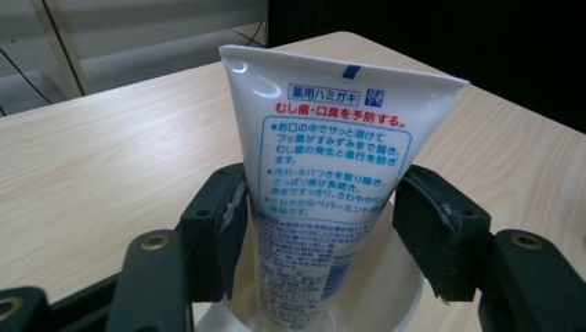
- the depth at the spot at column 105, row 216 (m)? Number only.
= 0.212
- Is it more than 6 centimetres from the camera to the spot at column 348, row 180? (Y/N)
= Y
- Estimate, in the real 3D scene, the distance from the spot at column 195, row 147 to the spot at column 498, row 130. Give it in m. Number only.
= 0.347
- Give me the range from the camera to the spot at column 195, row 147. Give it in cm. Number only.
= 27.5
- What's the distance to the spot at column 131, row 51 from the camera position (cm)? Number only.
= 177.3
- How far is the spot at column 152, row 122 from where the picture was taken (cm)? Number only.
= 29.4
